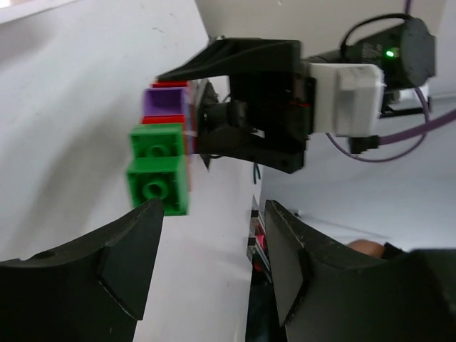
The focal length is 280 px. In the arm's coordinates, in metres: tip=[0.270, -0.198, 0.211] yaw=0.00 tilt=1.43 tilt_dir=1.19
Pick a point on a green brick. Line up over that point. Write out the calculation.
Green brick: at (152, 140)
Going straight down, the gripper lands: left of the picture
Gap right in the picture: about 0.007 m
Gap up in the picture: about 0.047 m
Picture right, in the arm's axes = (cos(yaw), sin(yaw)) = (cos(0.00), sin(0.00)) = (1.000, 0.000)
Picture up, in the arm's axes = (-sin(yaw), cos(yaw)) = (0.000, 1.000)
Move = gap right * picture right + gap up * picture up = 0.007 * (1.000, 0.000) + 0.047 * (0.000, 1.000) = (0.007, 0.047) m
Goal = tip + move = (0.270, -0.198) + (0.007, 0.047) = (0.277, -0.151) m
Distance to move = sqrt(0.007^2 + 0.047^2) = 0.048 m
Lined up before the move (within 0.02 m)? 0.048 >= 0.02, so no
